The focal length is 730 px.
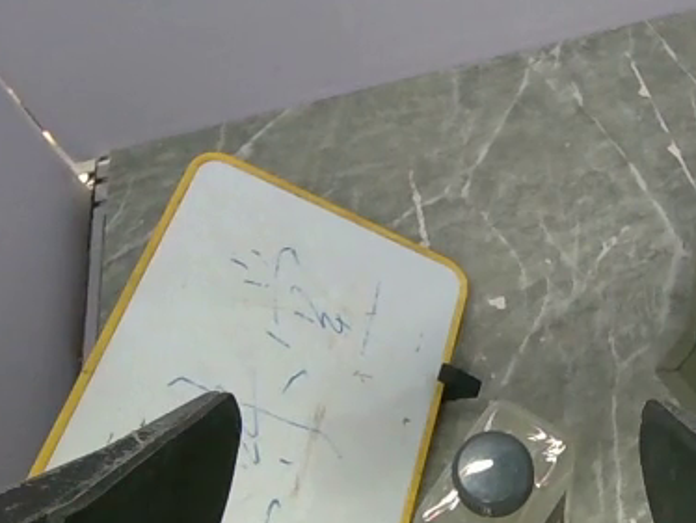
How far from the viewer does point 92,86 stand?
2.273 feet

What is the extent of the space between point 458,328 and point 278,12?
0.314 meters

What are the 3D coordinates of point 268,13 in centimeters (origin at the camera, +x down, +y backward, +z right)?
(-20.9, -64.9, -6.4)

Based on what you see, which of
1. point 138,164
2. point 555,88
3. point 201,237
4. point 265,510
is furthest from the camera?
point 138,164

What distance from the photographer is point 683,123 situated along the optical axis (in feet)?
1.984

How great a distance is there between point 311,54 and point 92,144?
0.233 m

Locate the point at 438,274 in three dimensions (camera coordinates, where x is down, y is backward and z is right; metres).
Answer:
(0.010, -0.530, 0.067)

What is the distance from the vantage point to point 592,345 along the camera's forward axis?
510 mm

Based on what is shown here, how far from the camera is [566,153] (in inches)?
24.25

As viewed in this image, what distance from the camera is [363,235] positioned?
52.5 centimetres

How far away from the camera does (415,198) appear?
626 mm

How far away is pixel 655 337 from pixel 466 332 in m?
0.139

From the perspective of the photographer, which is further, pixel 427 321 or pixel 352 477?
pixel 427 321

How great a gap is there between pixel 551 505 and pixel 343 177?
388 mm

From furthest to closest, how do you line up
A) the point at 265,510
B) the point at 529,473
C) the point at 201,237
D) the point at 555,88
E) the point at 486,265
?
the point at 555,88, the point at 486,265, the point at 201,237, the point at 265,510, the point at 529,473

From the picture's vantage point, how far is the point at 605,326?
1.692 ft

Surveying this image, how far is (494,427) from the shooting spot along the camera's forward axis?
32.4 centimetres

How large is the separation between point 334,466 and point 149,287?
6.14 inches

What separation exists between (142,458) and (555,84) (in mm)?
625

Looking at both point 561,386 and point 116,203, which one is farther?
point 116,203

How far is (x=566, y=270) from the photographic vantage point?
0.551 m

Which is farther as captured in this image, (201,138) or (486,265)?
(201,138)

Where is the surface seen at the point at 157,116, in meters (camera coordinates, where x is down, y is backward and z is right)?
(-0.135, -0.727, -0.177)
